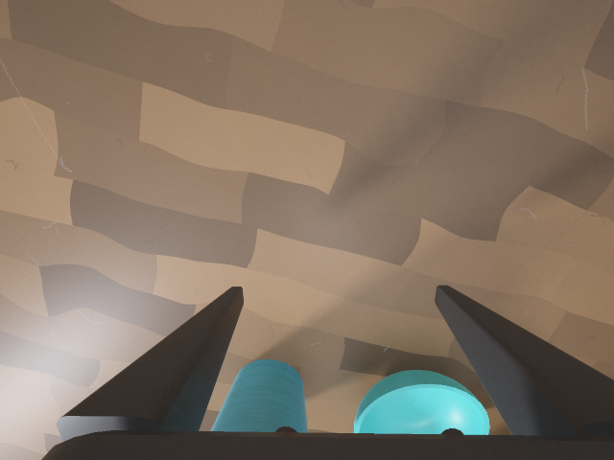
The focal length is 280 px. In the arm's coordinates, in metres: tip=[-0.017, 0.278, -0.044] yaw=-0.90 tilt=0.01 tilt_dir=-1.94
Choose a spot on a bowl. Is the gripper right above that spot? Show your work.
Bowl: at (420, 406)
Spot straight below the gripper: (333, 264)
Offset right in the picture ≈ 0.062 m
Offset up in the picture ≈ -0.113 m
Picture right, in the arm's axes = (cos(yaw), sin(yaw)) = (cos(-0.90), sin(-0.90)) = (0.622, -0.783)
Picture up, in the arm's axes = (-sin(yaw), cos(yaw)) = (0.783, 0.622)
Move = offset right × picture right + offset up × picture up = 0.062 × (0.622, -0.783) + (-0.113) × (0.783, 0.622) = (-0.050, -0.119) m
Goal = tip + move = (-0.017, 0.278) + (-0.050, -0.119) = (-0.067, 0.159) m
Distance to move = √((-0.050)² + (-0.119)²) = 0.129 m
Lined up (within 0.02 m)? 0.129 ≥ 0.02, so no
